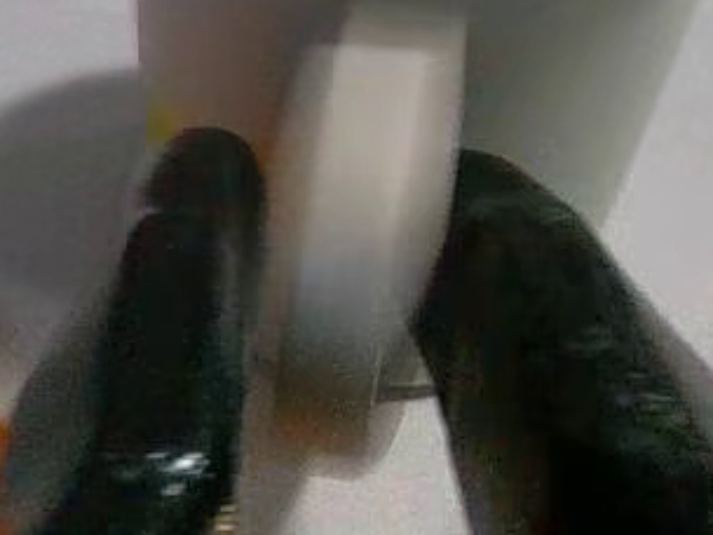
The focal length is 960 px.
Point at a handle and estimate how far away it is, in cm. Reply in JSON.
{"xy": [364, 160], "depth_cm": 8.0}
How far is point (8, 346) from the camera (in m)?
0.148
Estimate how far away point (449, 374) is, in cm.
8.3
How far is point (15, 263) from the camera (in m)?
0.160
